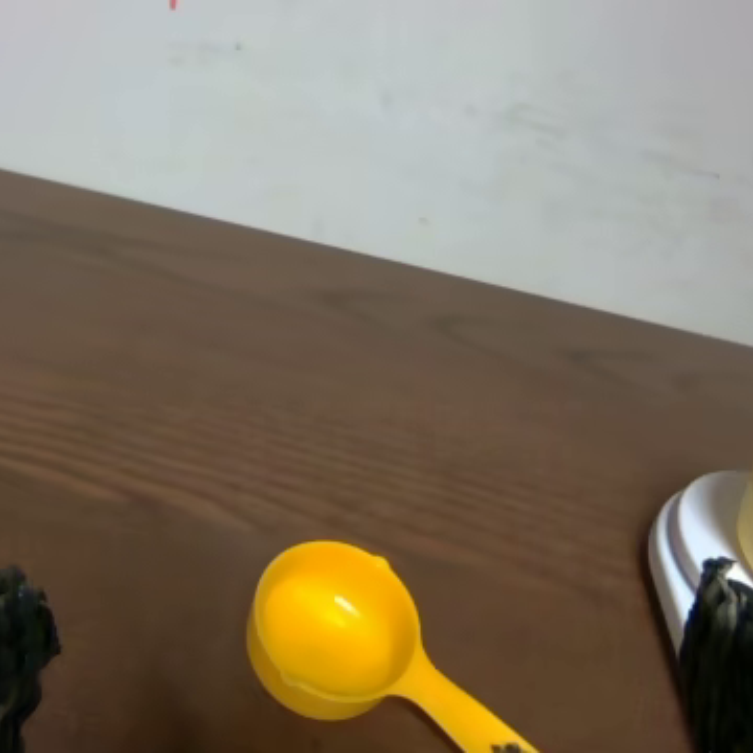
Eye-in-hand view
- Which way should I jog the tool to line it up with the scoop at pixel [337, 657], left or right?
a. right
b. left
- b
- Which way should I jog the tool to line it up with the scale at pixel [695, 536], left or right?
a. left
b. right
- b
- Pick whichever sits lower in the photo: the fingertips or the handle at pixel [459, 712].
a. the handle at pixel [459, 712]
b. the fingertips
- a
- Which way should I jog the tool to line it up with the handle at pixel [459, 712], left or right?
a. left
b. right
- b
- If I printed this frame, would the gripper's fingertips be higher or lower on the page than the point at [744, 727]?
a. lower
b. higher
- b
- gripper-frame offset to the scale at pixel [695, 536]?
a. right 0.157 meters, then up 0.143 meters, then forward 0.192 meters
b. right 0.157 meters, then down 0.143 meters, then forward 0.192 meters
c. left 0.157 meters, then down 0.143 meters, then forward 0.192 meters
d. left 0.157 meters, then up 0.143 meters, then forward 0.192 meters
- b
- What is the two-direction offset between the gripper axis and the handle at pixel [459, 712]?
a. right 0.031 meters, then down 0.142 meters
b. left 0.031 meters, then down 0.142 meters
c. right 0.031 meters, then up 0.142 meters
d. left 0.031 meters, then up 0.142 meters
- a
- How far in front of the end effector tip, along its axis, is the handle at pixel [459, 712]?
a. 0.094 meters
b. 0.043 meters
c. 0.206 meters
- a
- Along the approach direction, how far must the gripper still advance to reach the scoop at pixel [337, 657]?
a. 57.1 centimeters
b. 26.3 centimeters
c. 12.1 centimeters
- c
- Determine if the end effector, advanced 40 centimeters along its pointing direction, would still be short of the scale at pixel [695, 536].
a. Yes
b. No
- b
